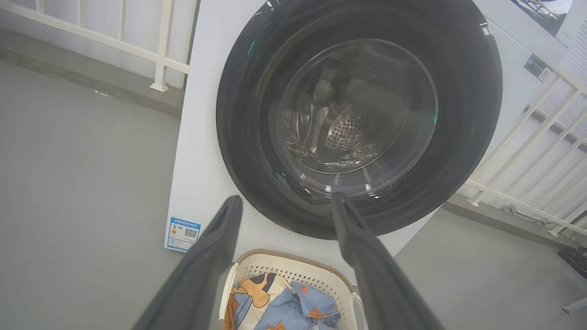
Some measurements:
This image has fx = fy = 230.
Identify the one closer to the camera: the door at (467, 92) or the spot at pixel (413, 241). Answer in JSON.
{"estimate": "door at (467, 92)"}
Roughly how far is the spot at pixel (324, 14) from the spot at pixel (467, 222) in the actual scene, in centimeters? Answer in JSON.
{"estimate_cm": 157.0}
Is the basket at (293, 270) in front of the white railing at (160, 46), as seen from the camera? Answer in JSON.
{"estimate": true}
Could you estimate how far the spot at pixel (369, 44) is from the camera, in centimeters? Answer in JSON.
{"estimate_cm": 34.0}
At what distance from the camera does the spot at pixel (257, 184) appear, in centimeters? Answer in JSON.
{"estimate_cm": 42.1}
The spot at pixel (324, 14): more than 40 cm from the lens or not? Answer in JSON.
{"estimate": false}
